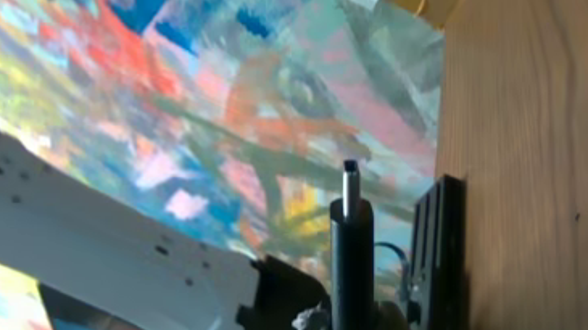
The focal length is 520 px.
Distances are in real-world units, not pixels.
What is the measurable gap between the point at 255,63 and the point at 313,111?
0.144 meters

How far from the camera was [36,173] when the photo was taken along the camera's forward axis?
34.2 centimetres

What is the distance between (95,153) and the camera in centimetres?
129.3

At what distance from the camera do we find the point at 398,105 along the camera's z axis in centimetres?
93.0

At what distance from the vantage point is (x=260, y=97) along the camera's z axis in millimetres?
1012

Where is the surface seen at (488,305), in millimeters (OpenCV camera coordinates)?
(143, 103, 374)

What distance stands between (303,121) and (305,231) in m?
0.387

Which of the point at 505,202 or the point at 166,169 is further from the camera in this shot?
the point at 166,169

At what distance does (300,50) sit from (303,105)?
0.127 m

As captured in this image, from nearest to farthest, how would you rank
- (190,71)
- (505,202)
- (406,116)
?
(505,202), (406,116), (190,71)

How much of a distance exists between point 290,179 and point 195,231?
0.415m

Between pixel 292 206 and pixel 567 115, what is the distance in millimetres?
926

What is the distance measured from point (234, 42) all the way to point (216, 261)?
2.091 ft

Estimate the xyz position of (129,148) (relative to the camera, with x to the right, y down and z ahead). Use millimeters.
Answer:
(-376, -38, 1242)

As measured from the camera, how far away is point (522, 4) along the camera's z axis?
0.513 metres

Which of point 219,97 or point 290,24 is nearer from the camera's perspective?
point 290,24

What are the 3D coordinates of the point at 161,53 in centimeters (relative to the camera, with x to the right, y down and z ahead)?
(-24.3, -20.7, 99.0)

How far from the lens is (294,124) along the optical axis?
1.042 meters

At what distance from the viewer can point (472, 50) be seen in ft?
1.984

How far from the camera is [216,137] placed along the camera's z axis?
1135 mm

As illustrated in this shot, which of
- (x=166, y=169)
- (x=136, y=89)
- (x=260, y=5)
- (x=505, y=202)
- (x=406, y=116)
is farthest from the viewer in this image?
(x=166, y=169)

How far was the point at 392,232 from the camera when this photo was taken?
1.218 metres
